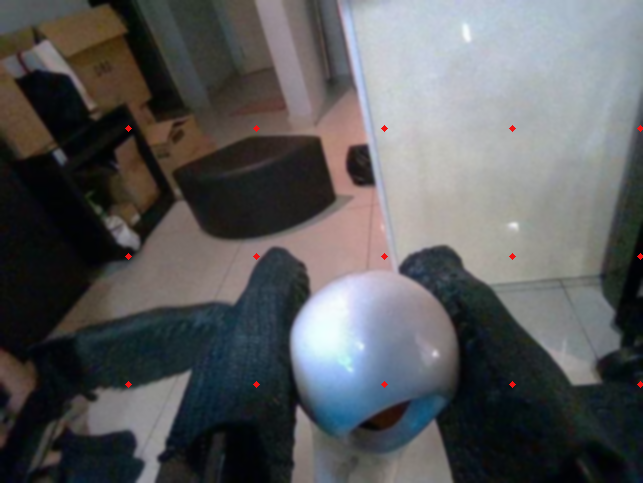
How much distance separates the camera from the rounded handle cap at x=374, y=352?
6.2 cm

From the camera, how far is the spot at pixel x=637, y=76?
75.4 cm

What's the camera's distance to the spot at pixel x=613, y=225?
93.1 cm

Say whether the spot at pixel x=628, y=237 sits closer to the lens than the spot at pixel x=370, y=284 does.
nope

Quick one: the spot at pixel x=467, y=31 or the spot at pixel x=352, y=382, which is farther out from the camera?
the spot at pixel x=467, y=31

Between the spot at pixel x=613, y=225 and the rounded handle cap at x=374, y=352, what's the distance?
110.1 cm

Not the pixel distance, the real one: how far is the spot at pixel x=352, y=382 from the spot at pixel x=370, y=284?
1.7 cm

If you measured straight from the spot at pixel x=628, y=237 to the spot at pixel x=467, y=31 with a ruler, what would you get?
56.0 cm

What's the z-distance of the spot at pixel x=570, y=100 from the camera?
79.8 cm

